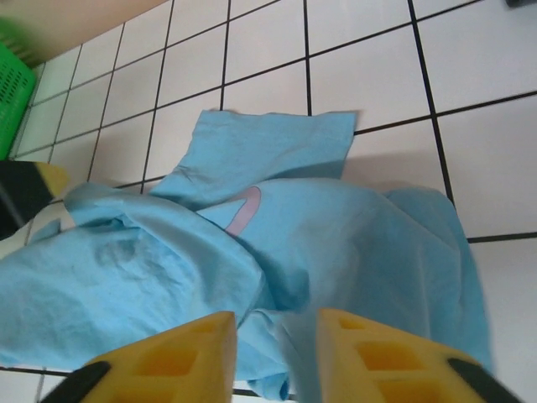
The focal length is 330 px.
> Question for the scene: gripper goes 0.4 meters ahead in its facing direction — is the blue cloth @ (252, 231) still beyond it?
No
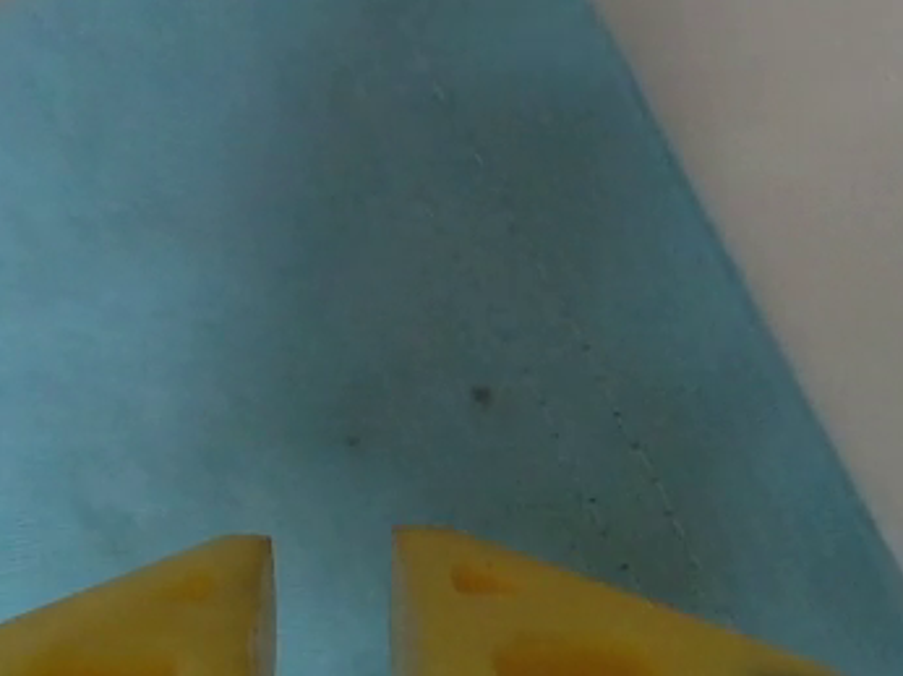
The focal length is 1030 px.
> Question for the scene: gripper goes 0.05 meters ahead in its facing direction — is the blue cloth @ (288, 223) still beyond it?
No
